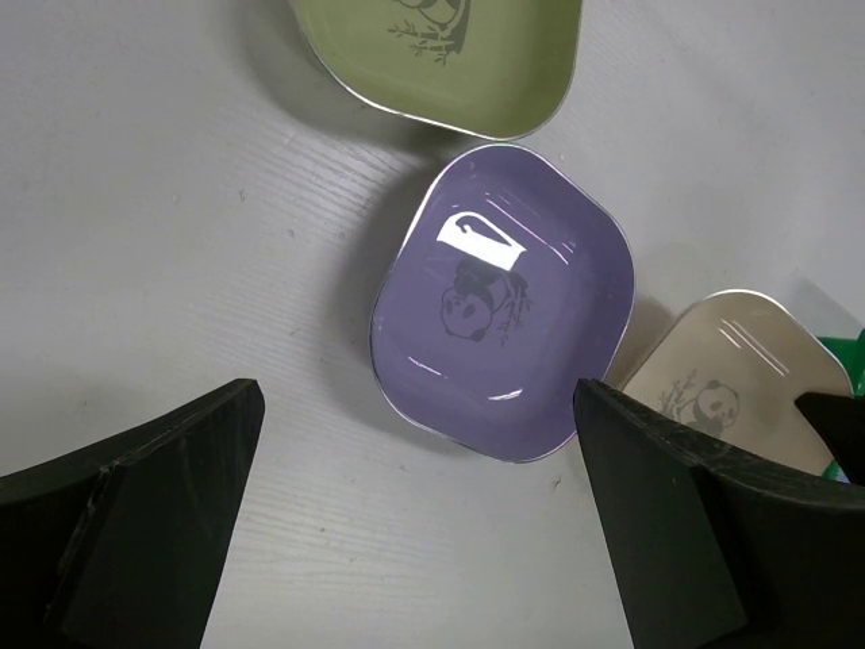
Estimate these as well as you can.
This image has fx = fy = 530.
Operator: Q: how far are the fingertips from the light green plate seen at (481,68) (meters)?
Robot: 0.198 m
Operator: Find the left/right offset of the lavender plate seen at (506,303) relative to the tips of the gripper. I need it in meters.
Robot: Right 0.045 m
Operator: In gripper-forward terms, how far away is the lavender plate seen at (506,303) from the tips (meters)?
Robot: 0.118 m
